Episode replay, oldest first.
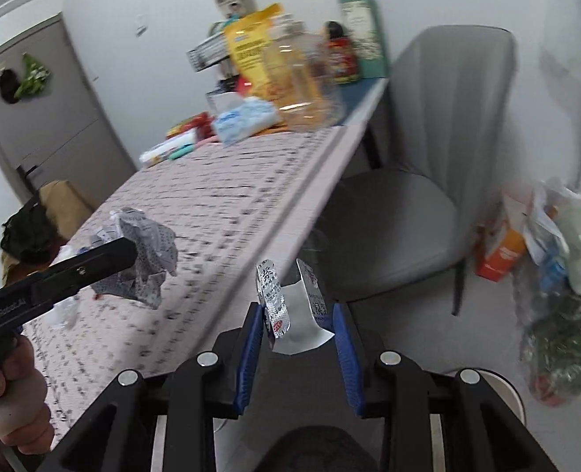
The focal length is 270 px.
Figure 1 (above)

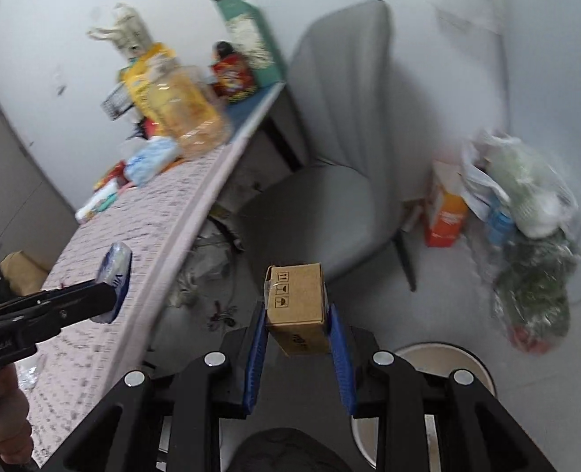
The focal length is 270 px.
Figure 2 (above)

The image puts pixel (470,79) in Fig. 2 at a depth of 63.0 centimetres.
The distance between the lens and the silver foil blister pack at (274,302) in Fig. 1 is 12.5 centimetres.
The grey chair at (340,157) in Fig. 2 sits 80.0 centimetres from the camera.
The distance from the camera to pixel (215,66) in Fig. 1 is 96.1 centimetres.
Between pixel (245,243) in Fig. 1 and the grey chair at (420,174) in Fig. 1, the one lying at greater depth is the grey chair at (420,174) in Fig. 1.
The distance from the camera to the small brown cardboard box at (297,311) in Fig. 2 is 11.2 centimetres.
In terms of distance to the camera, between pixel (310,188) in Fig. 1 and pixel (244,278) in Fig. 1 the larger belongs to pixel (310,188) in Fig. 1.
